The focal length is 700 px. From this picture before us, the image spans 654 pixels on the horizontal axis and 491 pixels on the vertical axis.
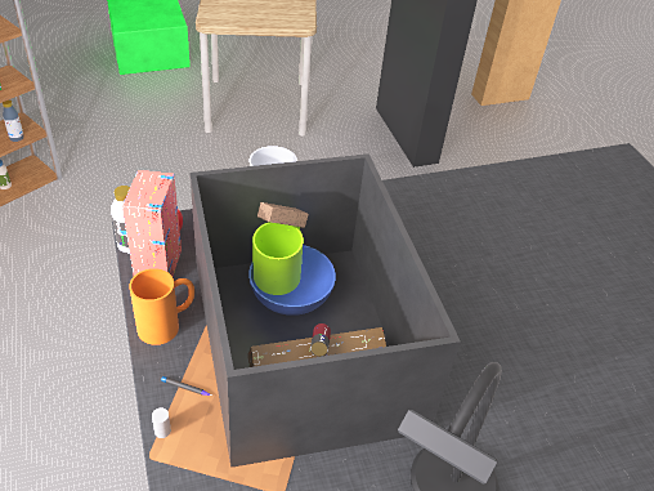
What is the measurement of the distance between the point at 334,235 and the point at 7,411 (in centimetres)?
113.2

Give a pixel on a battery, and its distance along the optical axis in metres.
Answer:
[321,340], 1.006 metres

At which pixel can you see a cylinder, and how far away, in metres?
(161, 423), 0.989 metres

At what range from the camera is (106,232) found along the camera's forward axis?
7.712ft

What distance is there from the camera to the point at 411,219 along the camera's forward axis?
1406mm

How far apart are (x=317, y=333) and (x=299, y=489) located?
8.60 inches

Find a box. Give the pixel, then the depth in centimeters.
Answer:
(152, 222), 112.1 centimeters

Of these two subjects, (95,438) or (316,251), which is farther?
(95,438)

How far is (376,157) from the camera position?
2.759 m

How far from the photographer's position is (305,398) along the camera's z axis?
916 millimetres

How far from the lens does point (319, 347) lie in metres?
1.008

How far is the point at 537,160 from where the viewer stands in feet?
5.173

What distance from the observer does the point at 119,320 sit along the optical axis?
82.16 inches

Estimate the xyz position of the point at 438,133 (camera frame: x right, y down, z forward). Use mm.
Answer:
(410, -415, 2645)

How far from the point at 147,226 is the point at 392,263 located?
0.398 metres

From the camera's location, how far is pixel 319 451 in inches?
40.29

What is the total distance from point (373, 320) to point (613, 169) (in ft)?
2.338

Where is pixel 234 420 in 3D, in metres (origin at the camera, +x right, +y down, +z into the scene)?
(-0.121, 0.229, 0.912)
